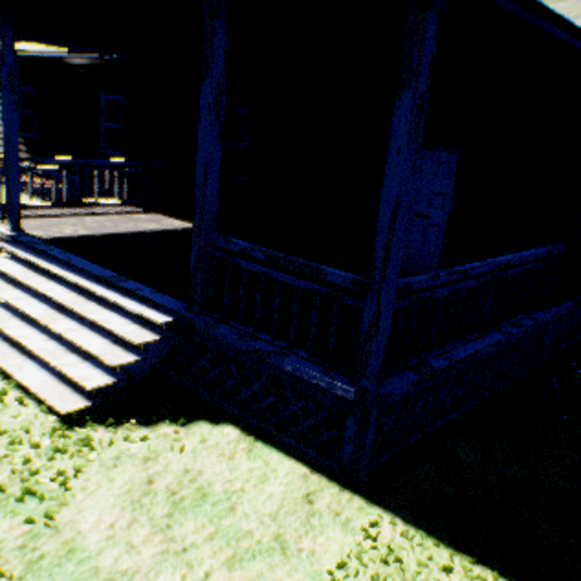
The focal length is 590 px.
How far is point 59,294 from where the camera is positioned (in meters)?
8.16

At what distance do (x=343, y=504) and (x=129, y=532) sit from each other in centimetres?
195

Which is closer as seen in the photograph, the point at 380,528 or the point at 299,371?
the point at 380,528

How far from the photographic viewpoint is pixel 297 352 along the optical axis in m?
6.06

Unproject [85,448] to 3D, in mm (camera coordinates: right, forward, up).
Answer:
(-2086, 5967, -1620)

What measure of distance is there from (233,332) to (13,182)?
5.72 m

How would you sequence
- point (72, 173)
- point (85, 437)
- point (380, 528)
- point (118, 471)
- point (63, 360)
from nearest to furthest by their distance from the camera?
point (380, 528) → point (118, 471) → point (85, 437) → point (63, 360) → point (72, 173)

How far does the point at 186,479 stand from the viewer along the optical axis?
5624 mm

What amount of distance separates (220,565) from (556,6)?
38.6ft

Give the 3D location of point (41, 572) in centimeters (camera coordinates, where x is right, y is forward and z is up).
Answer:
(-185, 433, -211)

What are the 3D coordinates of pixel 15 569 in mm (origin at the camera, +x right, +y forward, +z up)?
(-2042, 4342, -2083)

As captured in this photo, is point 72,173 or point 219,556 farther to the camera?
point 72,173

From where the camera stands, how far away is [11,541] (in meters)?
4.61

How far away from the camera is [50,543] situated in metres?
4.63

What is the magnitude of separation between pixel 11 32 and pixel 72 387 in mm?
6048

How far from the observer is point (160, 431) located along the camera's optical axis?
6421mm

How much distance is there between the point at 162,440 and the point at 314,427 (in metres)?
1.75

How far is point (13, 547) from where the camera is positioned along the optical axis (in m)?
4.55

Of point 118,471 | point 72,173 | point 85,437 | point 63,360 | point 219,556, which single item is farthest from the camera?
point 72,173

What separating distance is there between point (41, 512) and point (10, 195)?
262 inches

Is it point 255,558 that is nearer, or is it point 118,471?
point 255,558

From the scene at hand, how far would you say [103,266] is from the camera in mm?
8972

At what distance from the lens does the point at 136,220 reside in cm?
1283
